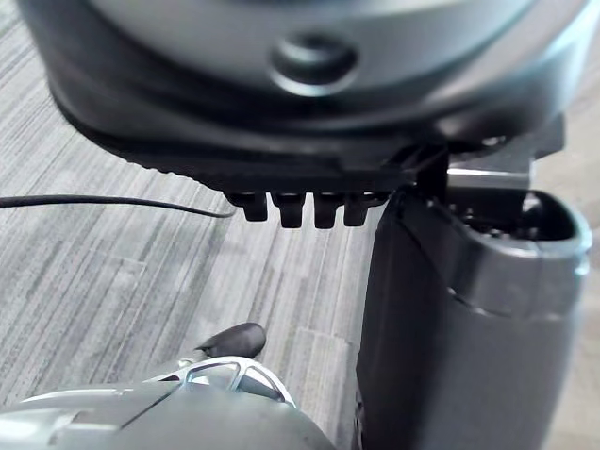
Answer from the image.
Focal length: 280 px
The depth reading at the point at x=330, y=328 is 60.0 centimeters.
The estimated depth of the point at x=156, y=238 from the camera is 58.4 centimeters.
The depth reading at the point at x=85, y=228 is 56.2 centimeters.
